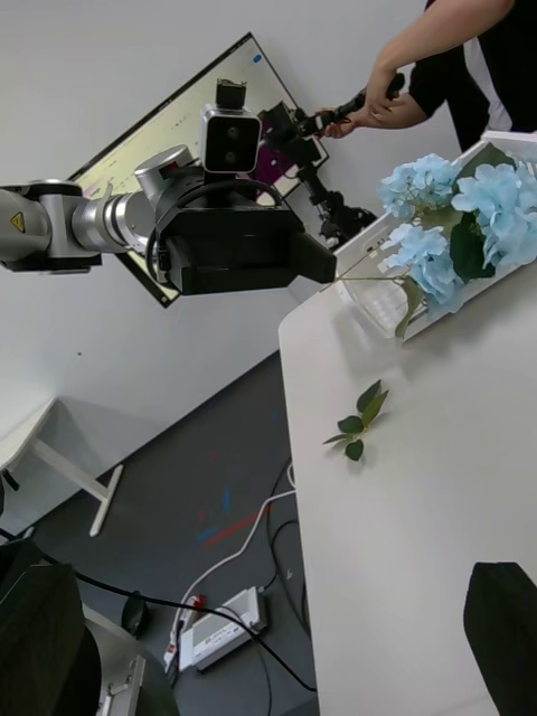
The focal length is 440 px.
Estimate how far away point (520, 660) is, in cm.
8.0
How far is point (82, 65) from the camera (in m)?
2.049
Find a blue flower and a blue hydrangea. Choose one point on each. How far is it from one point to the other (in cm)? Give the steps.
Blue flower: pixel (430, 260), depth ~ 61.9 cm
Blue hydrangea: pixel (431, 180), depth ~ 73.8 cm
Offset in the image plane ~ 16.9 cm
Depth offset = 73.8 - 61.9 = 11.9 cm
Total distance = sqrt(offset in the image plane**2 + depth offset**2) = sqrt(16.9**2 + 11.9**2) = 20.7 cm
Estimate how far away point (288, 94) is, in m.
2.084
